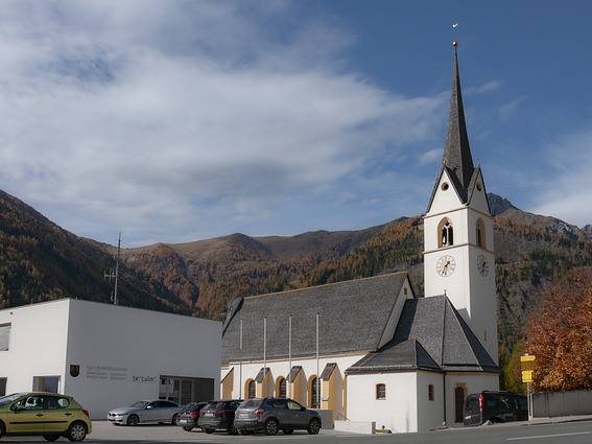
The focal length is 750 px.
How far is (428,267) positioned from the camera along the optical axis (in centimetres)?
6249

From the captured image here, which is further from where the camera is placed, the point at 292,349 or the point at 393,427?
the point at 292,349

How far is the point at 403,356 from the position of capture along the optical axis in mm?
53952

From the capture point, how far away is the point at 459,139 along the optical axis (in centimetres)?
6516

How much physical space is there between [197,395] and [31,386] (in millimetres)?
10238

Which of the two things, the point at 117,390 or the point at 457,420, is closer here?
the point at 117,390

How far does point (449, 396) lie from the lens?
5290 cm

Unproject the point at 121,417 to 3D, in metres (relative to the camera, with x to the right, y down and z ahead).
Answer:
(-8.50, 9.52, 36.62)

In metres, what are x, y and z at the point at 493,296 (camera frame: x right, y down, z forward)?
(16.10, 6.05, 61.09)

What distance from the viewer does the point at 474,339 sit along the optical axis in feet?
184

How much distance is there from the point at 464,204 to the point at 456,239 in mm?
2966

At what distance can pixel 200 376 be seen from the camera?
47.2m

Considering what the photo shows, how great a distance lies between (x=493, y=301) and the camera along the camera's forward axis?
199 ft

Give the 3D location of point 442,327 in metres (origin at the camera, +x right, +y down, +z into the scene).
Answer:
(11.04, 7.97, 56.59)

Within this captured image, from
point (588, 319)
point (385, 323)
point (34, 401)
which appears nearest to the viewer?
point (34, 401)

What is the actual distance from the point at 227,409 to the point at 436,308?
28.7 metres

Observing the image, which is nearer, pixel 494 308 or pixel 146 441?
pixel 146 441

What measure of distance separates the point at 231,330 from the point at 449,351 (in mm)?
25899

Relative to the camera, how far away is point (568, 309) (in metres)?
51.9

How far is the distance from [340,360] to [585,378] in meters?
19.5

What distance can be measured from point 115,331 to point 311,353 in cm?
2326

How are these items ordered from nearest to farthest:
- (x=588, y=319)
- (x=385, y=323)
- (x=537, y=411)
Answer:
1. (x=537, y=411)
2. (x=588, y=319)
3. (x=385, y=323)

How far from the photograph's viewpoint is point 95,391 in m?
41.8
